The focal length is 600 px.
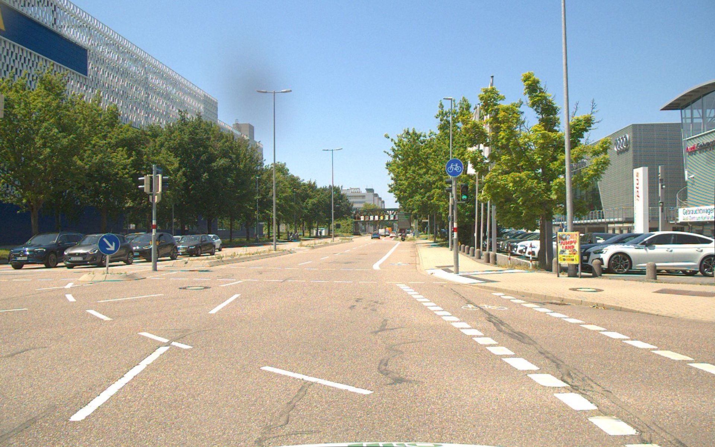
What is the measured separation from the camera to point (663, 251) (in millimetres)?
19433

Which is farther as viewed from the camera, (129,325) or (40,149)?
(40,149)

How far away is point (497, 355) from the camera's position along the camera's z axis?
283 inches

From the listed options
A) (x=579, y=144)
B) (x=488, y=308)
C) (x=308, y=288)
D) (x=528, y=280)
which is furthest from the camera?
(x=579, y=144)

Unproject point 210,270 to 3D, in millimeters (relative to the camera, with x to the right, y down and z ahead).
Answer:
(-5502, 1761, 21713)

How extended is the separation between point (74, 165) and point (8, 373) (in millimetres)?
40543

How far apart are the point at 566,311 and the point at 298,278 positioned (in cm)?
927

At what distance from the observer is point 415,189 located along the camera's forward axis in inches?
2261

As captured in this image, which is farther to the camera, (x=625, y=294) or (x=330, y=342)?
(x=625, y=294)

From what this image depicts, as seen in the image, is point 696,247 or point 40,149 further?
point 40,149

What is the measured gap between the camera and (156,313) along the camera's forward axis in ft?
35.3

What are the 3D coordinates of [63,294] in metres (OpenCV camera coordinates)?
(-6.94, 1.63, 13.90)

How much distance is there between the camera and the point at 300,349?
7.52 metres

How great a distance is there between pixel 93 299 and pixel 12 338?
4502 mm

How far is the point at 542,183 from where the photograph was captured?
2023cm

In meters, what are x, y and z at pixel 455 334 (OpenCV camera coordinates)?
(1.32, 1.57, 8.65)

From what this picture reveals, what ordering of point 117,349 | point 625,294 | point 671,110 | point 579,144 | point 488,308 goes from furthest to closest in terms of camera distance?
point 671,110 > point 579,144 > point 625,294 > point 488,308 > point 117,349

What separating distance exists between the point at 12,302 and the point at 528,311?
10.4 meters

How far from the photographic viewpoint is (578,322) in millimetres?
9744

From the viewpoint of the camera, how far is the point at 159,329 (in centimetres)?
918

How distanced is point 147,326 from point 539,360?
5768mm

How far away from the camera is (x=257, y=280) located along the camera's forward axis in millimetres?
17645

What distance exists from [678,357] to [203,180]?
69.7 metres
